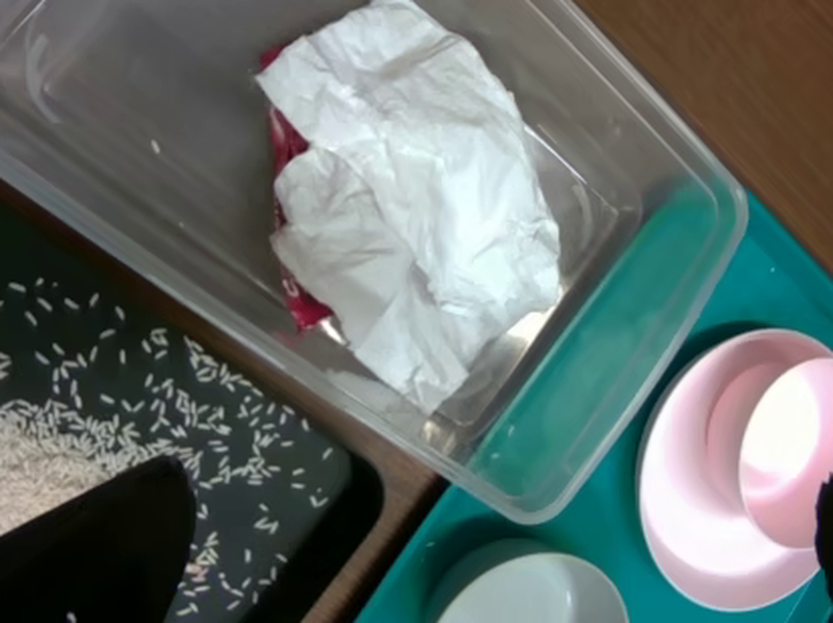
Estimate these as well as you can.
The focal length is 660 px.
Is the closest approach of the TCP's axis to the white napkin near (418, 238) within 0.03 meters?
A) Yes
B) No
B)
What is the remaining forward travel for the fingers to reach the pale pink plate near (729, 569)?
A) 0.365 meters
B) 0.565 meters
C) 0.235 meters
C)
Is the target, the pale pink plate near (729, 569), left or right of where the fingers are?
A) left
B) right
B)
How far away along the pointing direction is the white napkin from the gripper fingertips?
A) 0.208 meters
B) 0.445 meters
A)
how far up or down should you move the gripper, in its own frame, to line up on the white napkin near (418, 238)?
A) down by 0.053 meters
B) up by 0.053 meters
A)
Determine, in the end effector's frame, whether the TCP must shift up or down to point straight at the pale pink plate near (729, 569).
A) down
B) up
A)
